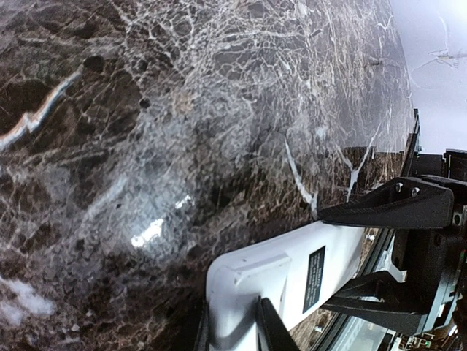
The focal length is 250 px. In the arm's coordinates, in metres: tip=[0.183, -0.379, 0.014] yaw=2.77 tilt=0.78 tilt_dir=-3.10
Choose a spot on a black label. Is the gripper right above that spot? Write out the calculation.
Black label: at (317, 257)
Going straight down, the gripper lands at: (233, 309)
Offset right in the image ≈ 0.053 m
Offset up in the image ≈ 0.007 m
Image right, in the arm's axes = (cos(yaw), sin(yaw)) = (cos(2.77), sin(2.77)) = (-0.932, 0.363)
Image up, in the arm's axes = (-sin(yaw), cos(yaw)) = (-0.363, -0.932)
Move = offset right · image right + offset up · image up = 0.053 · (-0.932, 0.363) + 0.007 · (-0.363, -0.932) = (-0.052, 0.013) m
Target = tip + move = (0.183, -0.379) + (-0.052, 0.013) = (0.131, -0.366) m
Length of the move = √((-0.052)² + 0.013²) = 0.054 m
Lined up (within 0.02 m)? 0.054 ≥ 0.02, so no
